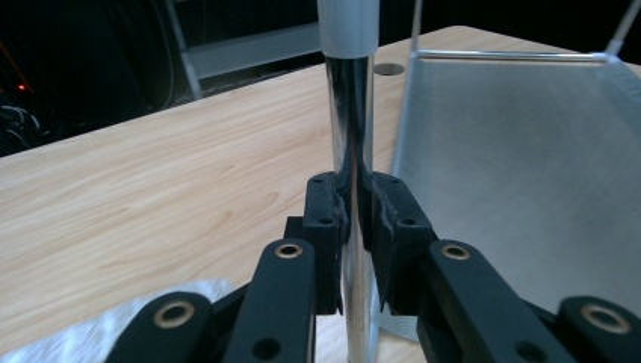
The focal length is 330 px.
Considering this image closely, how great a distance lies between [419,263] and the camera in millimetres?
77

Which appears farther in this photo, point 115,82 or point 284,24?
point 284,24

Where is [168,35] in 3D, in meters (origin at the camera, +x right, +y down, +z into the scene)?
(-0.675, -0.649, 1.443)

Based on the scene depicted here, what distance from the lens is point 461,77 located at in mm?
443

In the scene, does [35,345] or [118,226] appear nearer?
[35,345]

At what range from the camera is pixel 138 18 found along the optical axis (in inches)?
56.74

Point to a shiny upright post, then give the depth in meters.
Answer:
[349, 112], 0.083 meters

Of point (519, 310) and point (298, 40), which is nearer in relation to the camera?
point (519, 310)

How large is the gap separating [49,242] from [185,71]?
142.2cm

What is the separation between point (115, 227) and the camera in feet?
0.87

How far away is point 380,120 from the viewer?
368 millimetres

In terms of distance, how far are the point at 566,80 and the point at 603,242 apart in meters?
0.28

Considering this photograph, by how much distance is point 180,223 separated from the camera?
0.865 ft

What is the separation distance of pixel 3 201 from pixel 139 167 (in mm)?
117

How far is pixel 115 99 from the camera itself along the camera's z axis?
55.02 inches

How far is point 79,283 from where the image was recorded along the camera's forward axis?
0.738 ft

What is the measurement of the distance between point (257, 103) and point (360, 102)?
0.36 metres

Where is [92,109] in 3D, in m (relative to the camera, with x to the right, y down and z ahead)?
(-1.018, -0.324, 1.453)
